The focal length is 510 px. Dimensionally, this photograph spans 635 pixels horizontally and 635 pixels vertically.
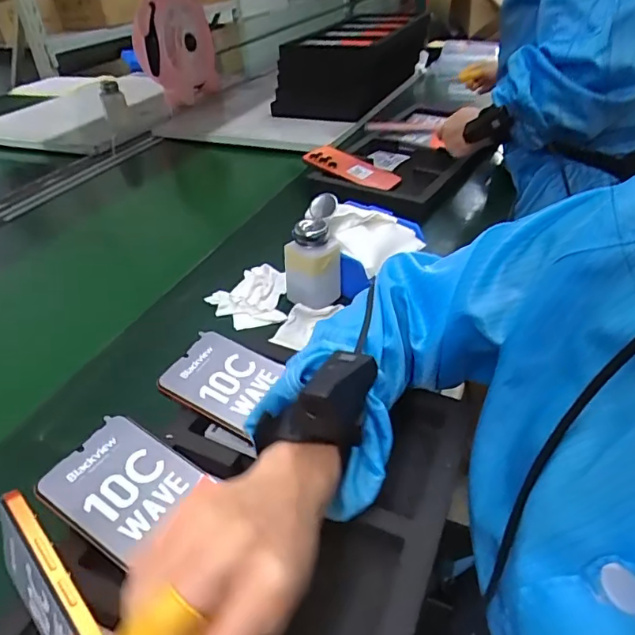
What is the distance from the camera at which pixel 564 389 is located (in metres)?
0.30

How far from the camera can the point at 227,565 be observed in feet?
0.74

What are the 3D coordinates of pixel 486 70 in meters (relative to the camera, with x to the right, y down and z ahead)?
(0.346, -0.505, 1.039)

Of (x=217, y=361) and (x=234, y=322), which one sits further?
(x=234, y=322)

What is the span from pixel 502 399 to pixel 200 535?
0.21 metres

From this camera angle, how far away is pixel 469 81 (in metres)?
1.05

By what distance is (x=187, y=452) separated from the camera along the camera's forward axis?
380 mm

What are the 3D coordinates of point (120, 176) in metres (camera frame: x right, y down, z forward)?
(-0.411, -0.294, 1.061)

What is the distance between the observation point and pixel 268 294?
0.63 meters

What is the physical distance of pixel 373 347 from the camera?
0.37 meters

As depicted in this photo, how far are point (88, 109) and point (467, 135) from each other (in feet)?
2.93

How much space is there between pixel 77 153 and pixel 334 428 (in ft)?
3.46

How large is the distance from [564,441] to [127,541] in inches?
10.54

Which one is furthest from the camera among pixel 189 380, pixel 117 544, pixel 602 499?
pixel 189 380

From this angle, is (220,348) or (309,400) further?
(220,348)

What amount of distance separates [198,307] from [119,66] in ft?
4.48

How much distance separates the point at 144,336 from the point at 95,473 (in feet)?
0.83

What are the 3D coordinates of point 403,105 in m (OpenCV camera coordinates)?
(0.237, -0.586, 1.404)

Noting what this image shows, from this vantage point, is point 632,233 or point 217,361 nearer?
point 632,233

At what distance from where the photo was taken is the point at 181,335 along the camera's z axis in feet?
1.94

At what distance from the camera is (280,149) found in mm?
1047

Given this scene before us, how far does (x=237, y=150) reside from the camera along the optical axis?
3.578 feet

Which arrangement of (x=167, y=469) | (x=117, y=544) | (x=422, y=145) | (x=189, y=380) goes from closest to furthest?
(x=117, y=544) → (x=167, y=469) → (x=189, y=380) → (x=422, y=145)
